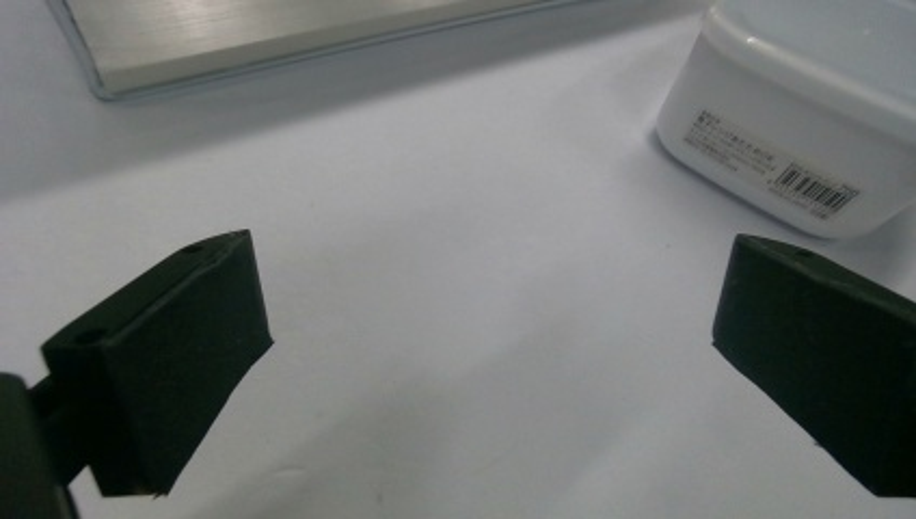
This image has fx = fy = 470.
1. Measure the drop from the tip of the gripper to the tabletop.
~5.1 cm
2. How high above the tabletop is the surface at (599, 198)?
~0.0 cm
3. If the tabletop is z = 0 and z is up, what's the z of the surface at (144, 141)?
~0.0 cm
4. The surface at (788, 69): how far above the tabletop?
~6.2 cm
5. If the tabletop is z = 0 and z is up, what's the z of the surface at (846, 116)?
~5.7 cm
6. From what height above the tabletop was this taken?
~13.9 cm
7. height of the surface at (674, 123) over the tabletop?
~2.0 cm
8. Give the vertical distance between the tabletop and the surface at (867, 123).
~5.7 cm
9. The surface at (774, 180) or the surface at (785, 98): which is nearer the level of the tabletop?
The surface at (774, 180)
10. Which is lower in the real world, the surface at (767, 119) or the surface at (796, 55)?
The surface at (767, 119)
